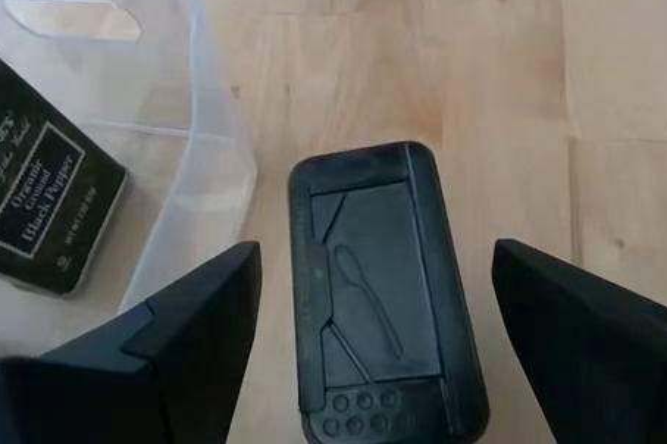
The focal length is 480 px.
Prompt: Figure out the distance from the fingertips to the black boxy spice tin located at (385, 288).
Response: 2.7 centimeters

